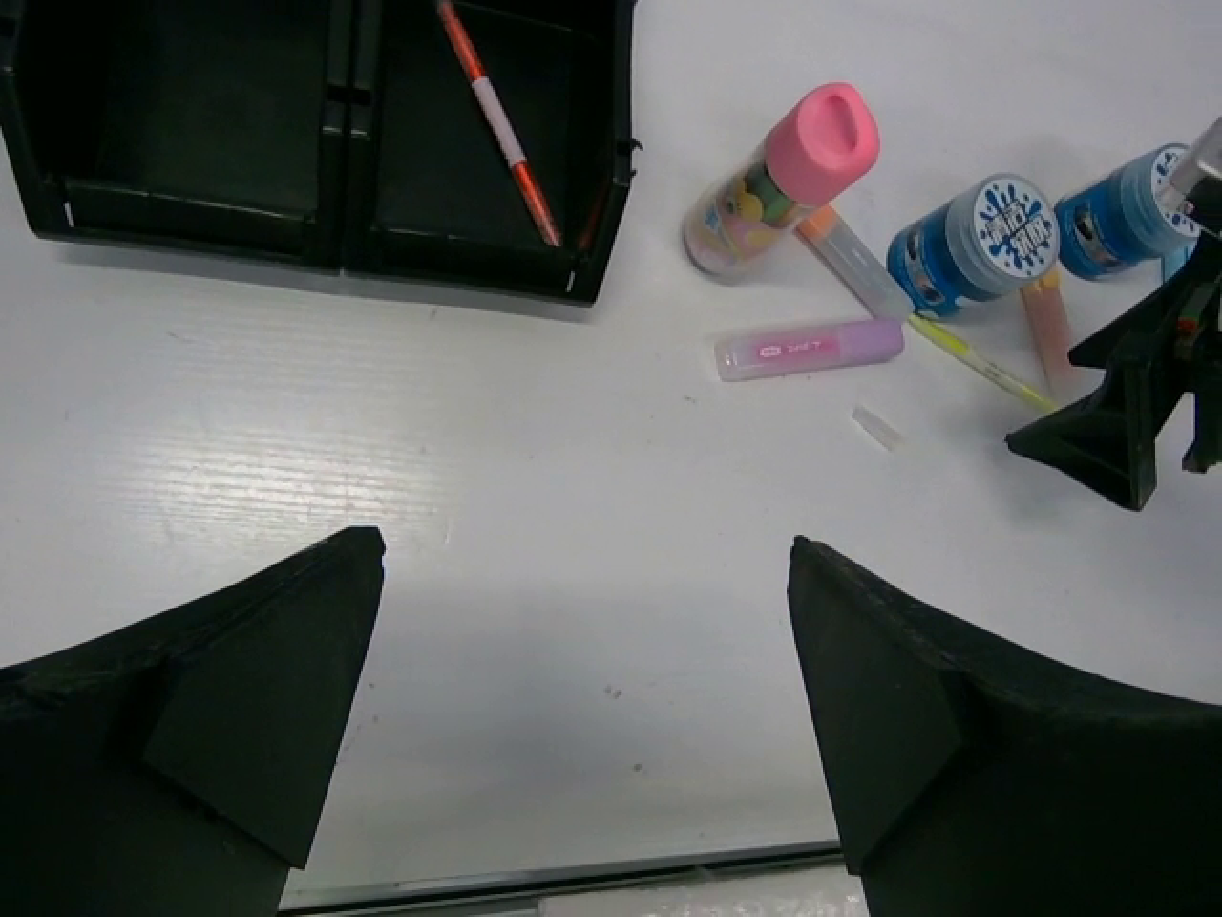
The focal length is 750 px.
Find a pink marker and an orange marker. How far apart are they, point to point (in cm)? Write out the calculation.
Pink marker: at (783, 352), depth ~ 41.7 cm
Orange marker: at (464, 48), depth ~ 38.6 cm
Offset across the image ~ 23.0 cm
Depth offset = 41.7 - 38.6 = 3.1 cm
Total distance = sqrt(offset across the image**2 + depth offset**2) = sqrt(23.0**2 + 3.1**2) = 23.2 cm
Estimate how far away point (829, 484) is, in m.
0.435
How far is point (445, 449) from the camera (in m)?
0.370
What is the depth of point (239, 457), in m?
0.341
